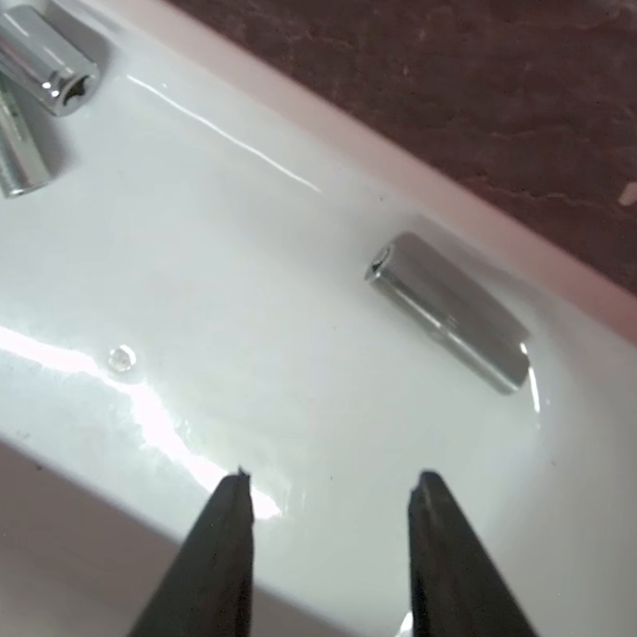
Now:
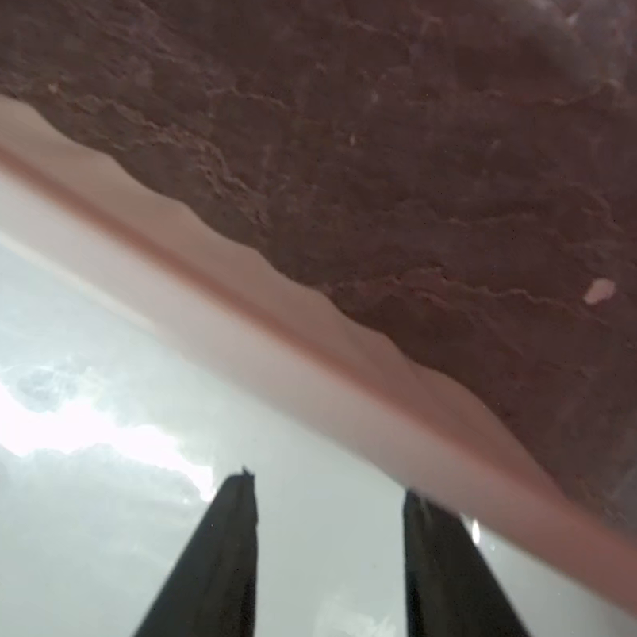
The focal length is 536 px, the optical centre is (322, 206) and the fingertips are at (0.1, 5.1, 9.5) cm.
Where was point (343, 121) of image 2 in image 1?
[397, 56]
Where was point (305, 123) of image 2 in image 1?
[366, 59]
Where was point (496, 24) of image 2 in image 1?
out of view
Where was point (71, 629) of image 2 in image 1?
[186, 487]
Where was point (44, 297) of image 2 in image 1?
[169, 208]
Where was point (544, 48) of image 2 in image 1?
out of view
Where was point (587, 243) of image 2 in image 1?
[617, 149]
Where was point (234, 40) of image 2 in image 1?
out of view
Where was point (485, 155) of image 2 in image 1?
[519, 77]
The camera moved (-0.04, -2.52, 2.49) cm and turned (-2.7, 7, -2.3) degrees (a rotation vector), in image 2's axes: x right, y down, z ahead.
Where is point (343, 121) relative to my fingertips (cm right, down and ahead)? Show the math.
In image 1: (397, 56)
Lens distortion: small
Without the rotation = (397, 56) rotated by (2.7, -7, 2.3) degrees = (338, 32)
Parallax in y = 32 − 121 = -89 px
Pixels from centre = 32 − 206 = -174 px
Depth = (focal length × move down − pixels from centre × move ahead) / parallax = (536 × (-2.52) − (-174) × 2.49) / (-89) = (-1350.72 − (-433.26)) / (-89) = -917.46 / (-89) = 10.3 cm
Right of the camera = (x − centre x) × depth / focal length = (343 − 322) × 10.3 / 536 = 0.4 cm
Down from the camera = (y − centre y) × depth / focal length = (121 − 206) × 10.3 / 536 = -1.6 cm
Offset = (right, down, depth) − fingertips = (0.4, -1.6, 10.3) − (0.1, 5.1, 9.5) = (0.3, -6.7, 0.8) cm
Would closing now pinch that exact spot? no
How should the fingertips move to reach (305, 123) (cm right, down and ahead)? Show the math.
In image 1: (366, 59)
Lens distortion: small, but non-square pixels can throw off triangulation
Estimated depth ≈ 11.0 cm
Right of the camera = (x − centre x) × depth / focal length = (305 − 322) × 11.0 / 536 = -0.3 cm
Down from the camera = (y − centre y) × depth / focal length = (123 − 206) × 11.0 / 536 = -1.7 cm
Offset = (right, down, depth) − fingertips = (-0.3, -1.7, 11.0) − (0.1, 5.1, 9.5) = (-0.4, -6.8, 1.5) cm
Would closing now pinch that exact spot? no
